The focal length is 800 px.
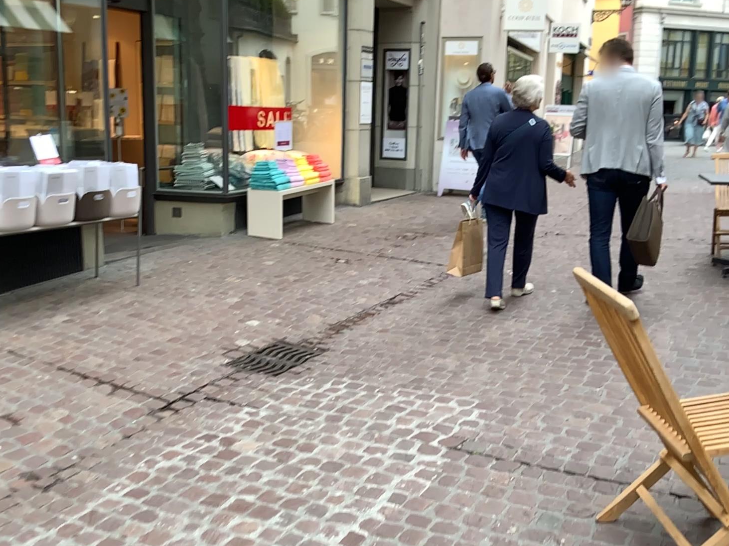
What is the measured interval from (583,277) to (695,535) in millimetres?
960

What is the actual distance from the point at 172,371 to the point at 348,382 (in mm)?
1001

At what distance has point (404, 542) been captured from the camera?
105 inches

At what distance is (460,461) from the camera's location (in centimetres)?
323

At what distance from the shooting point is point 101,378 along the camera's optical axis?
4.33 m

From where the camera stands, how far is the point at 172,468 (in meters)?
3.31

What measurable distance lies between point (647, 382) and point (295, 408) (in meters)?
1.89

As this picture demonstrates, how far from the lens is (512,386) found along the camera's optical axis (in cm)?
400

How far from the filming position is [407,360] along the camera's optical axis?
14.6 ft

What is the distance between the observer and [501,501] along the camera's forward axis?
2897mm

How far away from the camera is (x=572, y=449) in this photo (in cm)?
327

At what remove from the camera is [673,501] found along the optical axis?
2.80 meters

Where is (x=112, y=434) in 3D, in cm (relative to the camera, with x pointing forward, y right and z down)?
(366, -116, 75)

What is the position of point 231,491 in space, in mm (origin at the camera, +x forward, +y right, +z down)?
(3085, -511, 841)

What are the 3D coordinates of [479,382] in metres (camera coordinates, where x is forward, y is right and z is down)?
(4.07, 0.58, 0.56)
